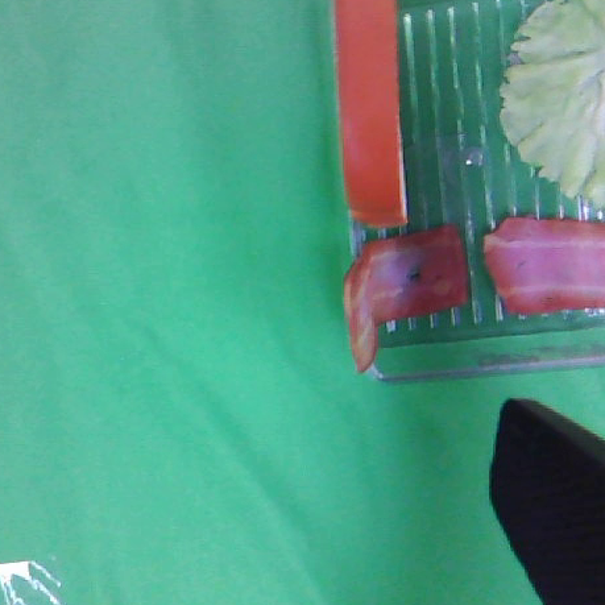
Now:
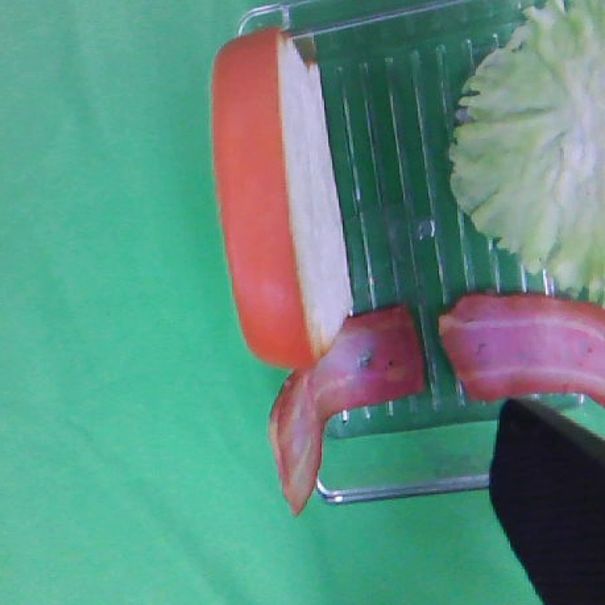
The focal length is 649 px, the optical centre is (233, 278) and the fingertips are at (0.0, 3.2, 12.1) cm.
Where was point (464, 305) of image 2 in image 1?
[507, 226]
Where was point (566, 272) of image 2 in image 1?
[600, 193]
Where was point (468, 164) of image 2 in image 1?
[517, 100]
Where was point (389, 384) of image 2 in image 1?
[435, 296]
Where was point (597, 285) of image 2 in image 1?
out of view
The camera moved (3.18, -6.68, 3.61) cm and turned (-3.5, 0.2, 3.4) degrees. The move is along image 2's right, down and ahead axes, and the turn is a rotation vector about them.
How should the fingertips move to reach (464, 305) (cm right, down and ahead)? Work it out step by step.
Same point in image 1: (507, 226)
Lens distortion: small
Without the rotation = (507, 226) rotated by (3.5, -0.2, -3.4) degrees = (502, 170)
Shift in y = 170 − 305 = -135 px
Pixels from centre = 170 − 278 = -108 px
Depth = (focal length × move down − pixels from centre × move ahead) ÷ shift = (649 × (-6.68) − (-108) × 3.61) ÷ (-135) = (-4335.32 − (-389.88)) ÷ (-135) = -3945.44 ÷ (-135) = 29.2 cm
Right of the camera = (x − centre x) × depth ÷ focal length = (464 − 233) × 29.2 ÷ 649 = 10.4 cm
Down from the camera = (y − centre y) × depth ÷ focal length = (305 − 278) × 29.2 ÷ 649 = 1.2 cm
Offset = (right, down, depth) − fingertips = (10.4, 1.2, 29.2) − (0.0, 3.2, 12.1) = (10.4, -2.0, 17.1) cm
Between the fingers? no
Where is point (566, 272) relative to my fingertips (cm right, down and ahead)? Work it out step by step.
Same point in image 1: (600, 193)
Lens distortion: small
Without the rotation = (600, 193) rotated by (3.5, -0.2, -3.4) degrees = (594, 131)
Shift in y = 131 − 272 = -141 px
Pixels from centre = 131 − 278 = -147 px
Depth = (focal length × move down − pixels from centre × move ahead) ÷ shift = (649 × (-6.68) − (-147) × 3.61) ÷ (-141) = (-4335.32 − (-530.67)) ÷ (-141) = -3804.65 ÷ (-141) = 27.0 cm
Right of the camera ≈ 13.7 cm
Down from the camera ≈ -0.2 cm
Offset = (right, down, depth) − fingertips = (13.7, -0.2, 27.0) − (0.0, 3.2, 12.1) = (13.7, -3.4, 14.9) cm
Between the fingers? no
